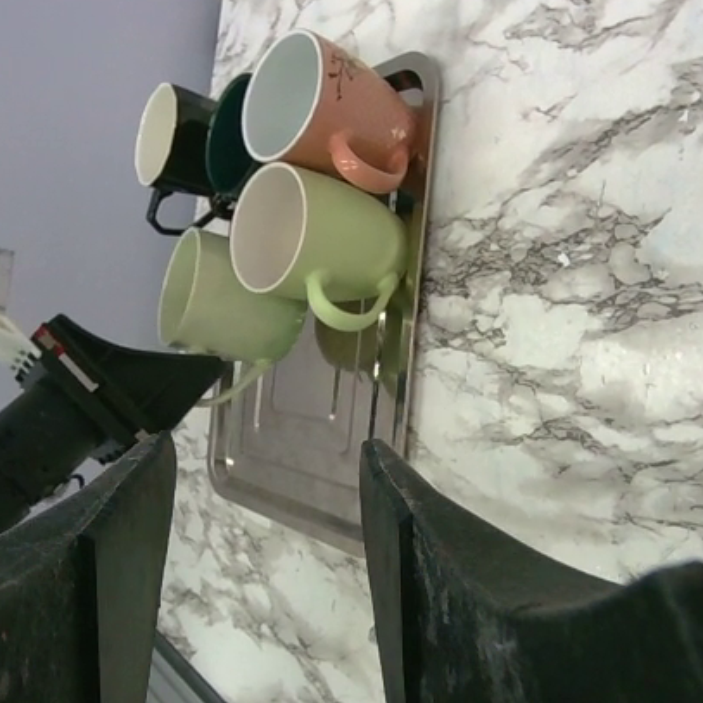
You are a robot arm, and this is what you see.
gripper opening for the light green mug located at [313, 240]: 7.7 cm
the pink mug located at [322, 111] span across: 7.1 cm
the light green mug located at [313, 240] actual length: 12.0 cm
